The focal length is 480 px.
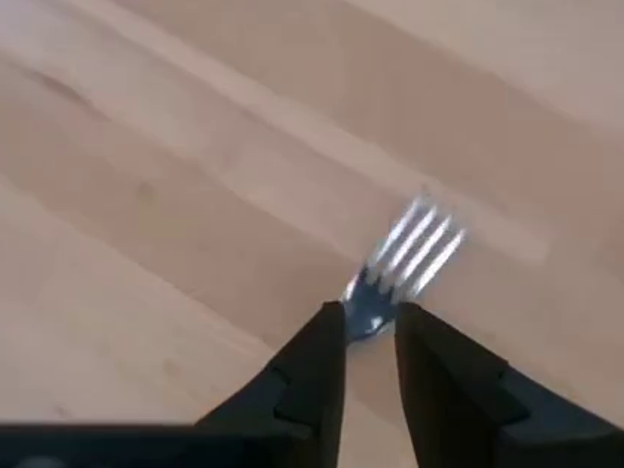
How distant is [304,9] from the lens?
0.21 metres

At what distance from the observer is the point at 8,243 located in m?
0.23

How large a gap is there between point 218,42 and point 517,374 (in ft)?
0.63

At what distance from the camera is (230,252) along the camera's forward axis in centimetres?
20.9

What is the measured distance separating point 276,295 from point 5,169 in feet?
0.47

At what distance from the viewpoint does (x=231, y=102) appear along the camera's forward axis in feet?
0.69

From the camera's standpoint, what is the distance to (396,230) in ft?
0.66

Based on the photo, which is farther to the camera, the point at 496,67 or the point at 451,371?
the point at 496,67

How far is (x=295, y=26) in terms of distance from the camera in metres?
0.21

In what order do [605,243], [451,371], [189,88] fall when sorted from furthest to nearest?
1. [189,88]
2. [605,243]
3. [451,371]

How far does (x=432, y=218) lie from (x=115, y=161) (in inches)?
5.62

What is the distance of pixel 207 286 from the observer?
210 mm

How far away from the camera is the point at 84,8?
0.739 feet

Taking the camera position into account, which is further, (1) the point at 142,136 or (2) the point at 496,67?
(1) the point at 142,136

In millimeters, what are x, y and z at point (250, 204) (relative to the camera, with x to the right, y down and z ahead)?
(-26, -13, 209)

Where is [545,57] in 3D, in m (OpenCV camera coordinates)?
(0.097, -0.073, 0.195)

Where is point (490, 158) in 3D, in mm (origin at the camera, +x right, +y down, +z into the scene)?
(74, -31, 196)

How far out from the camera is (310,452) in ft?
0.18

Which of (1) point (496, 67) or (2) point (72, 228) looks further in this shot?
(2) point (72, 228)

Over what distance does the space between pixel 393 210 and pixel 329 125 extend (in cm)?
4.5

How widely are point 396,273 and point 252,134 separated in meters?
0.09

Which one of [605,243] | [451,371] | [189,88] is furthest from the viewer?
[189,88]

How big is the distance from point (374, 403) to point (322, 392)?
0.14m
